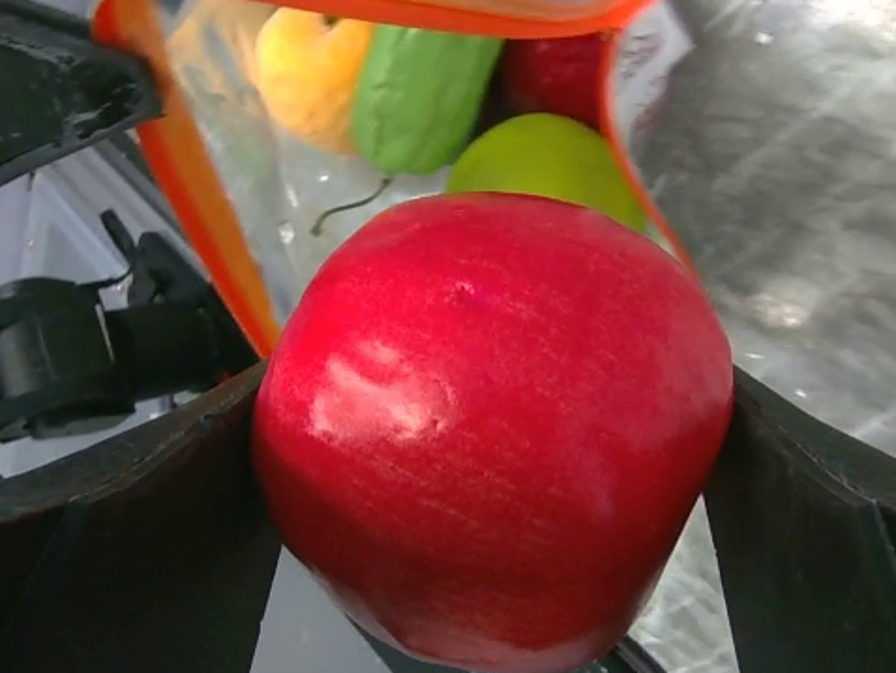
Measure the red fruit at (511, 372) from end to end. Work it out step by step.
True size ≈ 6.7 cm
Edge pixels: (380, 635), (591, 213)
Size in pixels = √((591 − 380)² + (635 − 213)²) = 472 px
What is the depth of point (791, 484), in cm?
8.9
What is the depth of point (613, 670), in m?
0.349
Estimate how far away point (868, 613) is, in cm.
7.0
